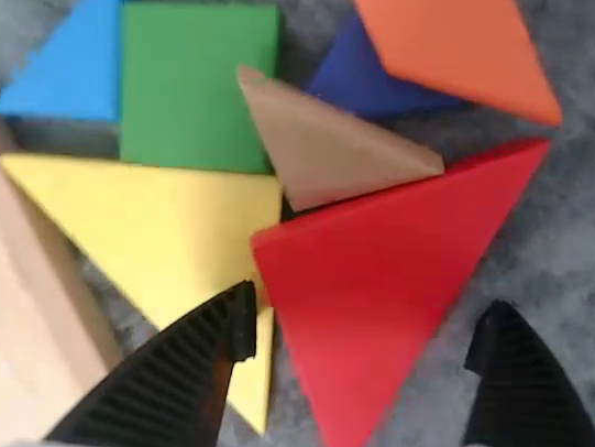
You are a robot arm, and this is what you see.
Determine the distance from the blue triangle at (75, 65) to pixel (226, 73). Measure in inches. About 1.4 in.
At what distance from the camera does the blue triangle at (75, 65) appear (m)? About 0.115 m.
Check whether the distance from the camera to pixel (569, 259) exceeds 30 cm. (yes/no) No.
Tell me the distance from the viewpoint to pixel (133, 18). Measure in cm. About 11.1 cm.
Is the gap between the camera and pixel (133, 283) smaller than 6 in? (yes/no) Yes.
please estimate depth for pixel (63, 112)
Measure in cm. About 11.7 cm.
